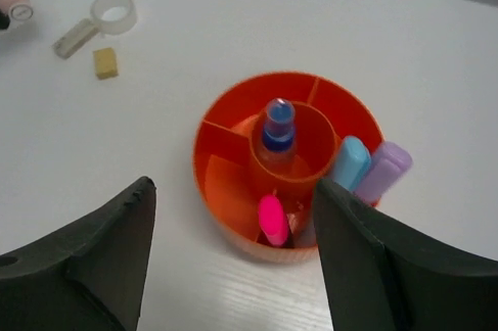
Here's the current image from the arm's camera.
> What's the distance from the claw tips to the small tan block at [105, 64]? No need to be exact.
Looks like 0.34 meters.
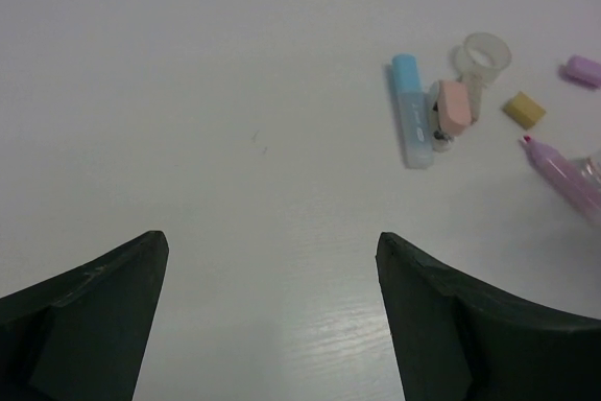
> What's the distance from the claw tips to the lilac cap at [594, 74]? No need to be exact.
Looks like 0.44 meters.
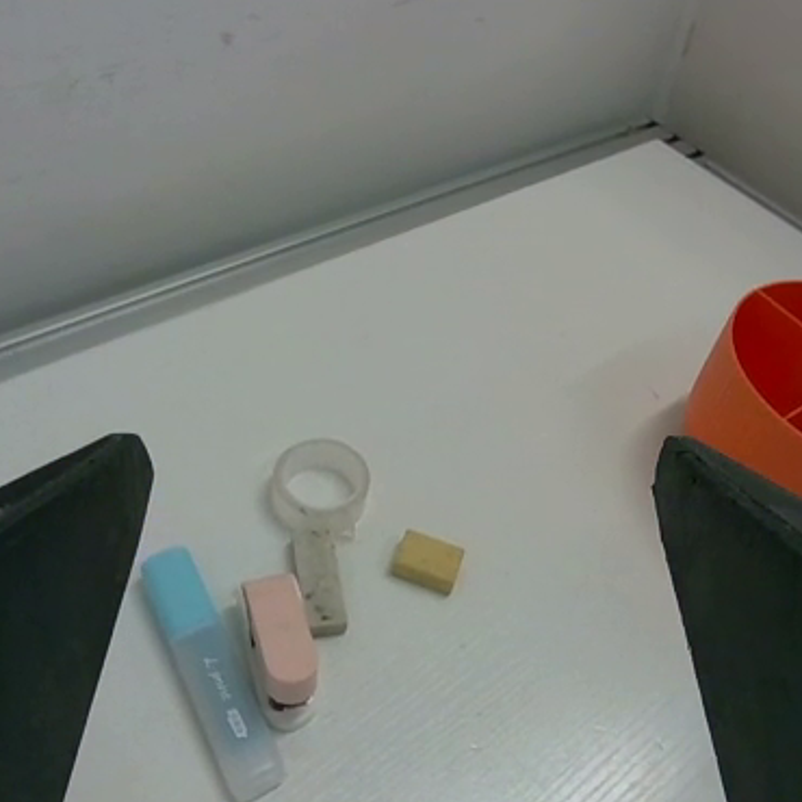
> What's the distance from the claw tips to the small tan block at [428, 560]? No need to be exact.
Looks like 0.29 meters.
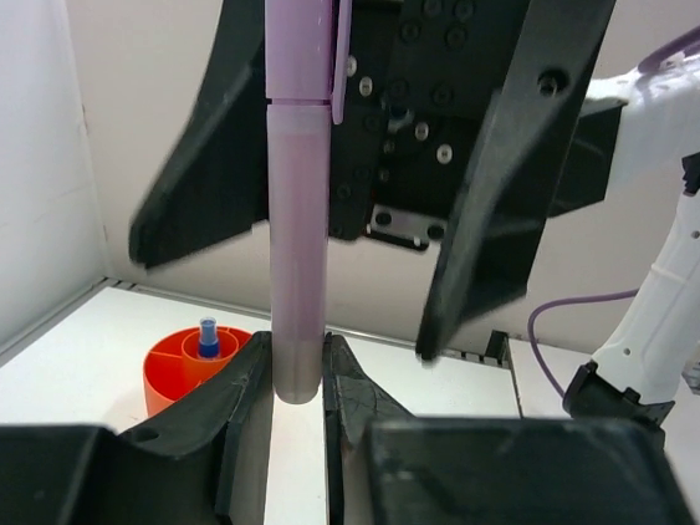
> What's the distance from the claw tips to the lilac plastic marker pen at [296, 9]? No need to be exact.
Looks like 0.09 meters.
